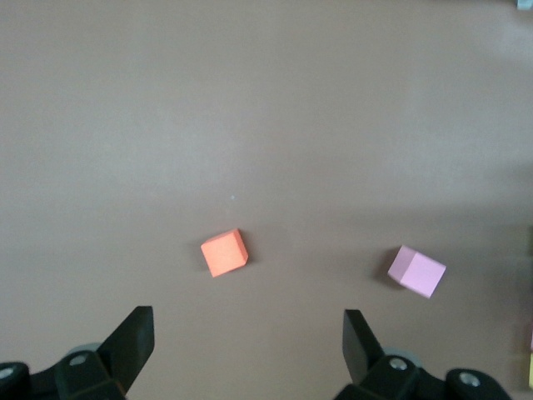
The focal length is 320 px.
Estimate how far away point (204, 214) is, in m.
0.622
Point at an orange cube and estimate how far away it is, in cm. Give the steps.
Position in the image: (225, 252)
Opposite edges: (205, 260), (243, 245)
Size in the image = sqrt((243 - 205)**2 + (260 - 245)**2) = 41 px
Physical size ~ 7.1 cm
Depth = focal length * physical size / size in the image = 320 * 7.1 / 41 = 55.4 cm
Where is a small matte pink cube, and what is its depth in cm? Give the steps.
Position in the image: (413, 270)
Opposite edges: (407, 288), (424, 256)
Size in the image = sqrt((424 - 407)**2 + (288 - 256)**2) = 36 px
Physical size ~ 6.2 cm
Depth = focal length * physical size / size in the image = 320 * 6.2 / 36 = 55.1 cm
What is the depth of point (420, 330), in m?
0.628
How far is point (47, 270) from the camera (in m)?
0.635
